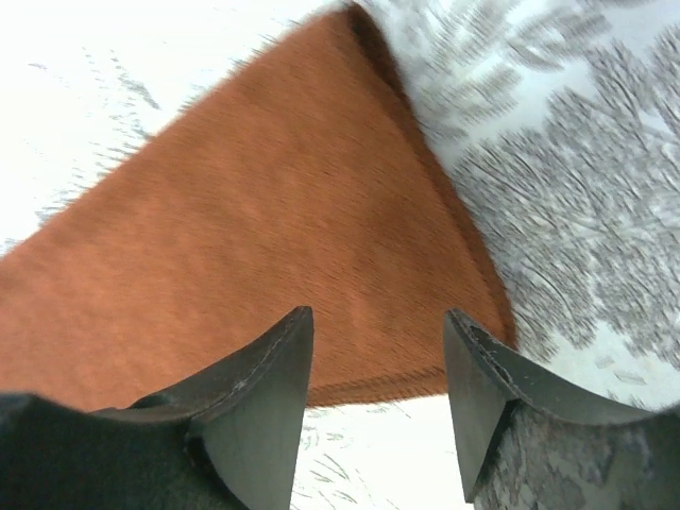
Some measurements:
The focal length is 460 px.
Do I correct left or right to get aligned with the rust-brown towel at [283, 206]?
left
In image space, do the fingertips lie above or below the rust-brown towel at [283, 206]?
Below
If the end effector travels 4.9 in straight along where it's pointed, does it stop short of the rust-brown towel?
No
